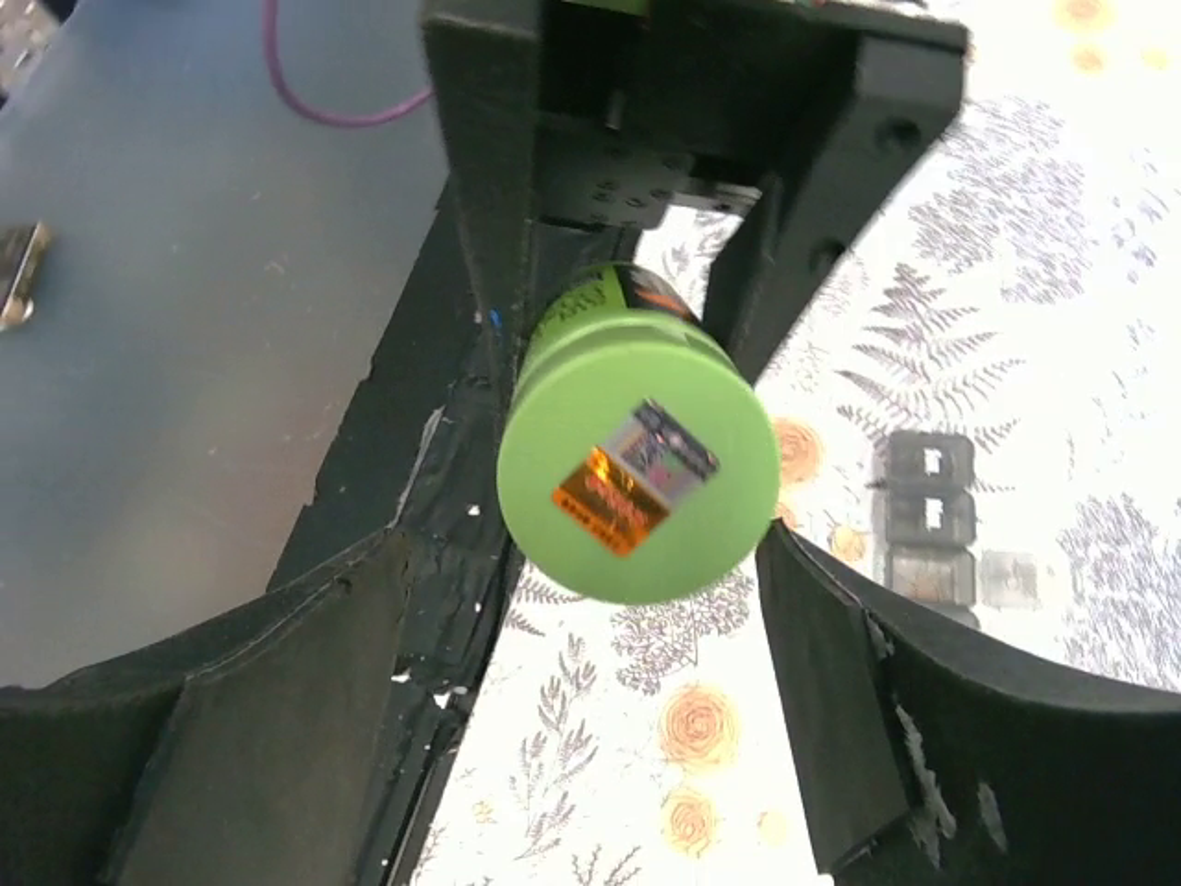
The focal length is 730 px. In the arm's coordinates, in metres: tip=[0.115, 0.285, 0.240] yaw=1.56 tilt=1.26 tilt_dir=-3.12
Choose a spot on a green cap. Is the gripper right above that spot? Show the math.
Green cap: pixel (637, 462)
Spot straight below the gripper: (584, 544)
Gap right in the picture ≈ 0.013 m
Gap up in the picture ≈ 0.006 m
Picture right, in the arm's axes = (cos(yaw), sin(yaw)) = (cos(1.56), sin(1.56)) = (0.011, 1.000)
Picture up, in the arm's axes = (-sin(yaw), cos(yaw)) = (-1.000, 0.011)
Move = gap right × picture right + gap up × picture up = 0.013 × (0.011, 1.000) + 0.006 × (-1.000, 0.011) = (-0.006, 0.013) m
Target = tip + move = (0.115, 0.285) + (-0.006, 0.013) = (0.109, 0.298) m
Length of the move = √((-0.006)² + 0.013²) = 0.014 m
Lined up (within 0.02 m)? 0.014 < 0.02, so yes
